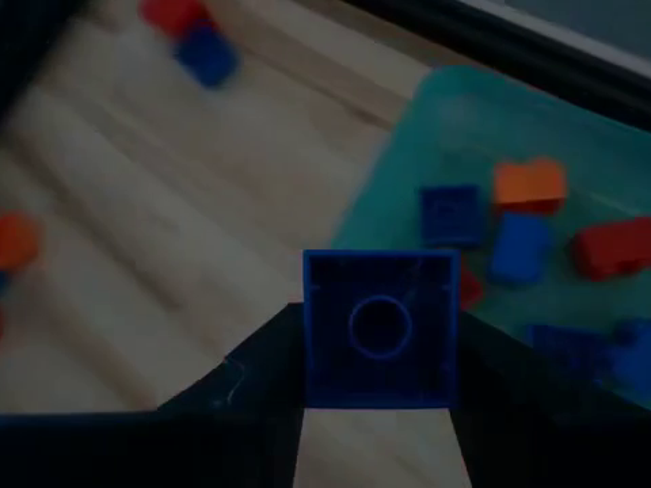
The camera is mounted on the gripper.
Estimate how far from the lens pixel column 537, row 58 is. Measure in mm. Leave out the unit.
250

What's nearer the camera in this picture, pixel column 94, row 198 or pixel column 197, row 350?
pixel column 197, row 350

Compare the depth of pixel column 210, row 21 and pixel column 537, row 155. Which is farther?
pixel column 210, row 21

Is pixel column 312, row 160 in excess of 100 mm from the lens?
Yes

